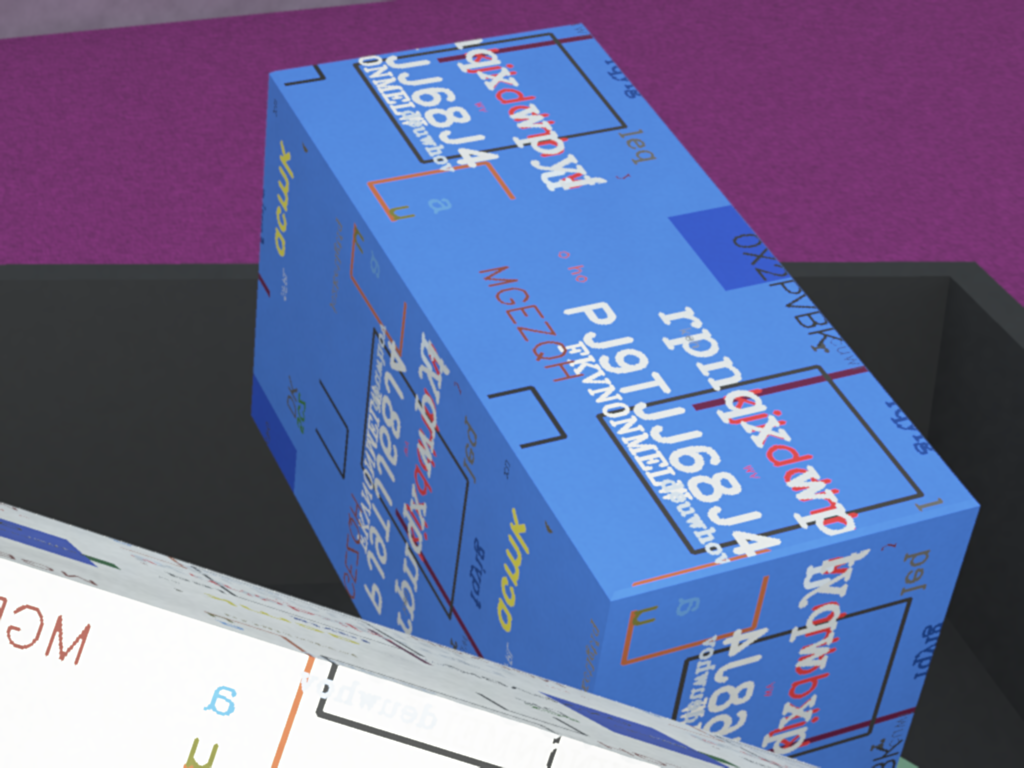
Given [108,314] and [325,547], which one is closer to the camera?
[325,547]

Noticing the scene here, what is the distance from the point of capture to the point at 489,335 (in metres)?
0.352

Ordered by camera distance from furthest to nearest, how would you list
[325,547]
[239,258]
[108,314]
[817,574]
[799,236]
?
[799,236] > [239,258] > [108,314] > [325,547] > [817,574]

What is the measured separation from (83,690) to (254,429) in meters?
0.319

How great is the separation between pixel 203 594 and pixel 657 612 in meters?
0.092

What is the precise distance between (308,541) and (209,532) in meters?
0.022

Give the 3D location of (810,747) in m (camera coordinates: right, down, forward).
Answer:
(0.044, 0.053, 0.358)

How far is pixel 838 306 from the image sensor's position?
0.540m

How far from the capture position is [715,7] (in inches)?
180.82

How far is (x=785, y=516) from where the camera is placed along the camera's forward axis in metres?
0.330

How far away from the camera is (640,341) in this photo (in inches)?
13.98

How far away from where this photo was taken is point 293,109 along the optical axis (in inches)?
15.42

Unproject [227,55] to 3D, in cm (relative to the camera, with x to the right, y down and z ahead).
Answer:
(-47.2, -54.5, 405.1)

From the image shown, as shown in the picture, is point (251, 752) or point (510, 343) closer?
point (251, 752)

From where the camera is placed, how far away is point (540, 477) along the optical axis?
0.331m

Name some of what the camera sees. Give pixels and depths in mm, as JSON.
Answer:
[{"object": "box", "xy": [586, 404], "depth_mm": 343}]

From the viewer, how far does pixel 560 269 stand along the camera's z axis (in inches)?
14.41
